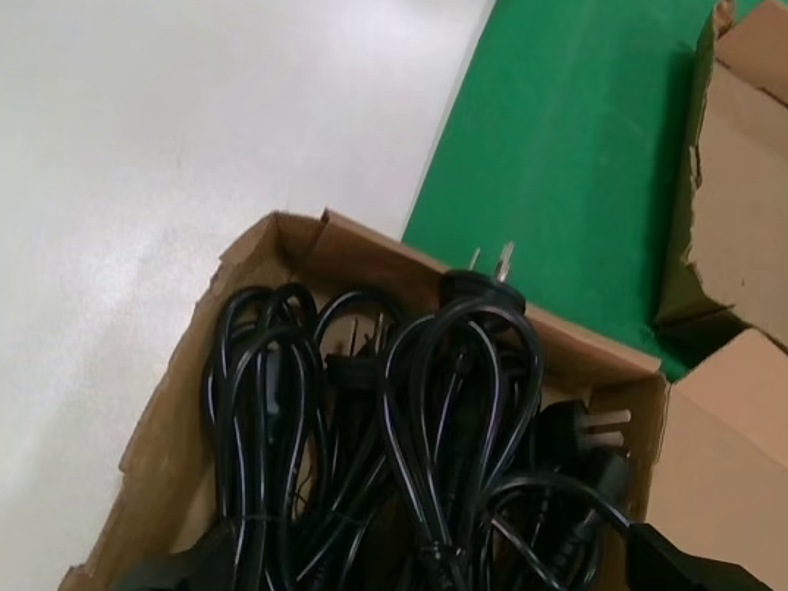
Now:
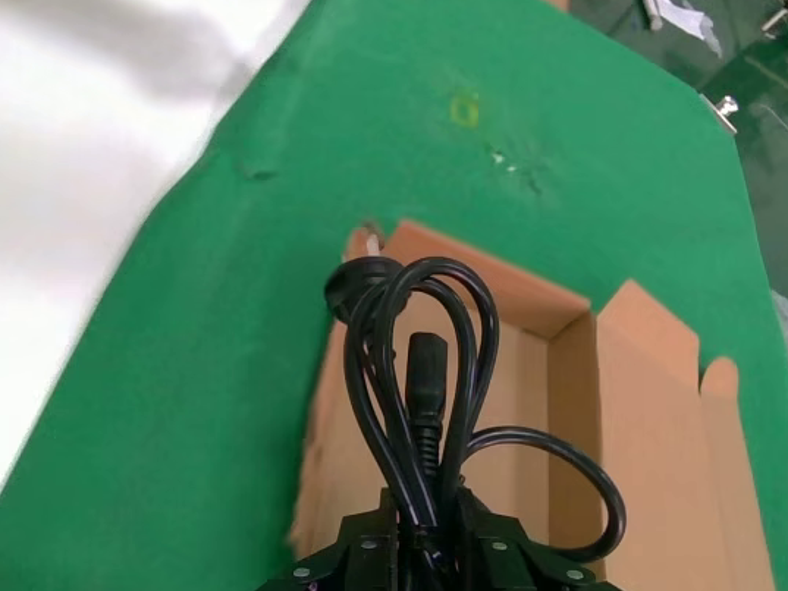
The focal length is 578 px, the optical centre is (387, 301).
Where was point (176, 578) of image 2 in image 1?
[563, 286]
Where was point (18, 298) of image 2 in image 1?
[417, 22]
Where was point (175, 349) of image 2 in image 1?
[547, 93]
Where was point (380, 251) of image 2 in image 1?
[728, 32]
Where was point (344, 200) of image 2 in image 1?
out of view
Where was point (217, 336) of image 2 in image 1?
[579, 90]
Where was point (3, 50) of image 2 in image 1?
out of view
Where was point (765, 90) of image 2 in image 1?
out of view
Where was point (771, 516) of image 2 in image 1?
out of view
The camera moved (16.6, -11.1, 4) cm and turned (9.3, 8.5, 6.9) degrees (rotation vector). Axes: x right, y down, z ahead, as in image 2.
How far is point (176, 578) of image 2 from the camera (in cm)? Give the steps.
In image 1: (563, 286)
Lens distortion: small
With the camera's turn undone = (563, 286) rotated by (-9.3, -8.5, -6.9) degrees = (476, 364)
Shift in x = 476 - 176 = 300 px
Pixels from centre = 476 - 387 = 89 px
Depth = (focal length * move right - pixels from centre * move ahead) / shift = (578 * 16.6 - 89 * 4) / 300 = (9594.8 - 356) / 300 = 9238.8 / 300 = 30.8 cm
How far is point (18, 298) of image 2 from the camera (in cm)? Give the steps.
In image 1: (417, 22)
Lens distortion: small
With the camera's turn undone = (417, 22) rotated by (-9.3, -8.5, -6.9) degrees = (305, 132)
Shift in x = 305 - 18 = 287 px
Pixels from centre = 305 - 387 = -82 px
Depth = (focal length * move right - pixels from centre * move ahead) / shift = (578 * 16.6 - (-82) * 4) / 287 = (9594.8 - (-328)) / 287 = 9922.8 / 287 = 34.6 cm
